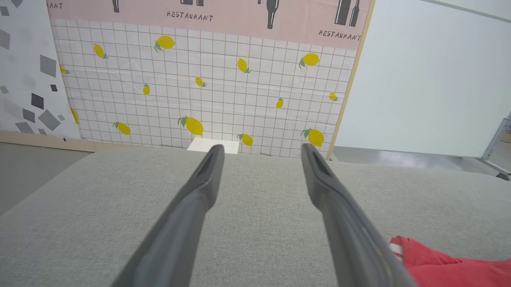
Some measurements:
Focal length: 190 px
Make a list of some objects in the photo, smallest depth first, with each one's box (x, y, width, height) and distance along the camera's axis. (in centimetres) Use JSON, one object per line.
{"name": "lemon print backdrop", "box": [49, 0, 322, 157], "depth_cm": 83.8}
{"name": "whiteboard", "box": [187, 137, 52, 17], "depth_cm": 91.3}
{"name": "whiteboard", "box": [335, 0, 176, 157], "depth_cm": 102.7}

